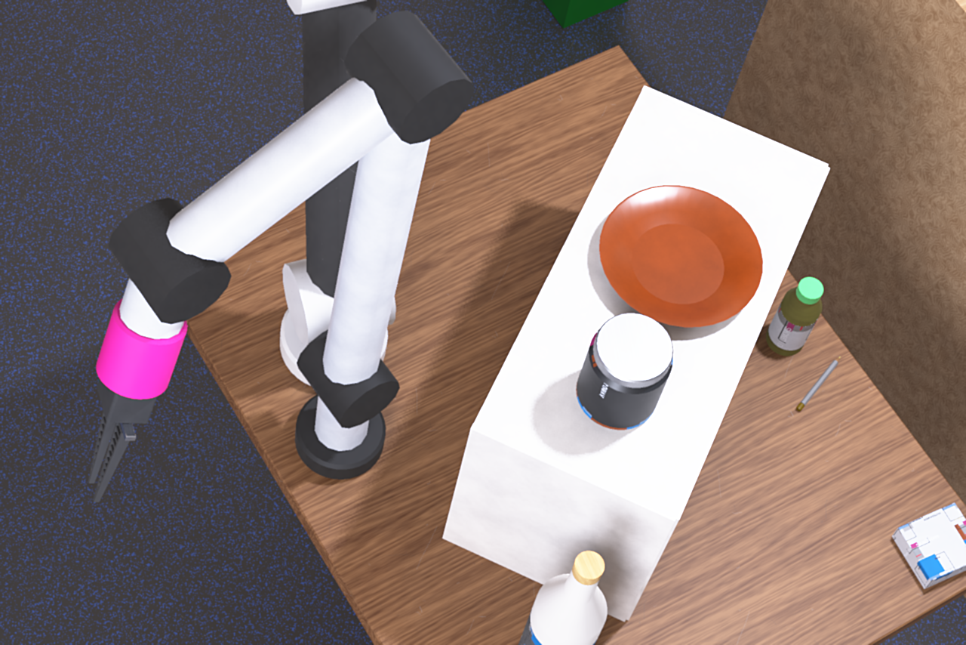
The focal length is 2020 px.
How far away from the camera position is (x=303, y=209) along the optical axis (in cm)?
253.1

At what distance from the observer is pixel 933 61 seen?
2606mm

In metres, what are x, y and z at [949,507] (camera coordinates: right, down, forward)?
(0.554, 0.219, 2.403)

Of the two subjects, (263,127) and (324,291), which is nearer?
(324,291)

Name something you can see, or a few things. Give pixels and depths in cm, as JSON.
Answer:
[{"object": "pencil", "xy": [817, 384], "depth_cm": 248.8}]

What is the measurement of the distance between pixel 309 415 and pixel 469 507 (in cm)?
23.9

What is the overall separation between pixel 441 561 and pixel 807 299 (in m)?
0.54

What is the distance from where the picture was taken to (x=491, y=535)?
2.27 m

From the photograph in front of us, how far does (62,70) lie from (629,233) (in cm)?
147.5

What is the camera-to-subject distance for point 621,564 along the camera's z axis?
7.203 feet

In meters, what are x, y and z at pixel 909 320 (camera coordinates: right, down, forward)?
(0.614, -0.003, 2.909)

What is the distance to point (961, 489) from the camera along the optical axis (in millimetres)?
2978

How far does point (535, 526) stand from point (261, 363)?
16.56 inches

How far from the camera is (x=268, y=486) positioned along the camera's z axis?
304.7 cm

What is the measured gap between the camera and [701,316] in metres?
2.17

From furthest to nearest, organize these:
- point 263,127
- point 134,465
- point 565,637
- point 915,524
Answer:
point 263,127
point 134,465
point 915,524
point 565,637

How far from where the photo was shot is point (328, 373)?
219.8cm

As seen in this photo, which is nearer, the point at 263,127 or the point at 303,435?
the point at 303,435
